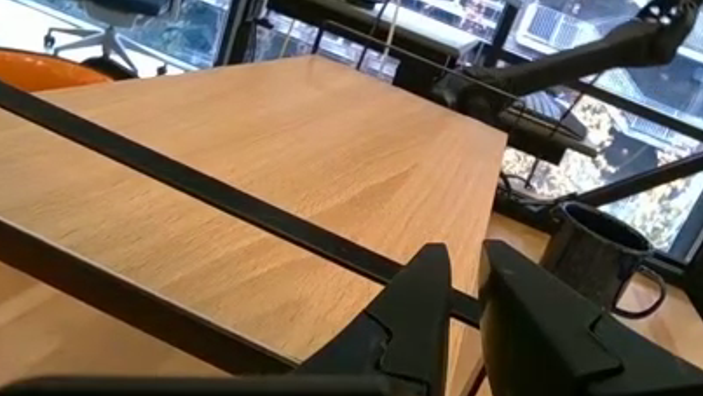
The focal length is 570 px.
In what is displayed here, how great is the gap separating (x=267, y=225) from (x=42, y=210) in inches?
2.74

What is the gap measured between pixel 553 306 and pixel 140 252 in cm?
13.2

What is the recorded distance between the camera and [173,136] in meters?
0.27

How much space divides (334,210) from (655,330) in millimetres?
498

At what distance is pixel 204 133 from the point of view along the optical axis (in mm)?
280

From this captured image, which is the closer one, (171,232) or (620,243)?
(171,232)

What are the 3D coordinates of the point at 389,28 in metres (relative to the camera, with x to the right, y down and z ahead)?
(0.078, -0.336, 1.108)

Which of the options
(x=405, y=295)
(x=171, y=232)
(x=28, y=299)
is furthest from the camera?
(x=28, y=299)

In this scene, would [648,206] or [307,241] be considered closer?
[307,241]

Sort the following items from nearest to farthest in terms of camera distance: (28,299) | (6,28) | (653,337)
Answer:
(28,299)
(653,337)
(6,28)

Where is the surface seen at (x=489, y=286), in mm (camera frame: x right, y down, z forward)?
(23, 15, 92)

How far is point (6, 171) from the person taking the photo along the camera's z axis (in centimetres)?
18.6

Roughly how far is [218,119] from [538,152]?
89.2 centimetres

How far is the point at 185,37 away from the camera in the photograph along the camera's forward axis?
323.0 centimetres

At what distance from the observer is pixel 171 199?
0.21 meters

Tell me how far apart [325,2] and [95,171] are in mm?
994

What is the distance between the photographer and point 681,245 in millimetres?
731

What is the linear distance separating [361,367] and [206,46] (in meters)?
3.38

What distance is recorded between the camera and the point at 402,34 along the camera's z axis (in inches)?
44.30

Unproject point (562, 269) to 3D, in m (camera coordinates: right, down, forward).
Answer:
(0.233, 0.079, 0.604)

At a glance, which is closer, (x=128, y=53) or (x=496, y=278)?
(x=496, y=278)

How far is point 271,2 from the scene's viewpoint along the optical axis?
1.16m

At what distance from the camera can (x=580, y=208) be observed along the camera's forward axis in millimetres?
649
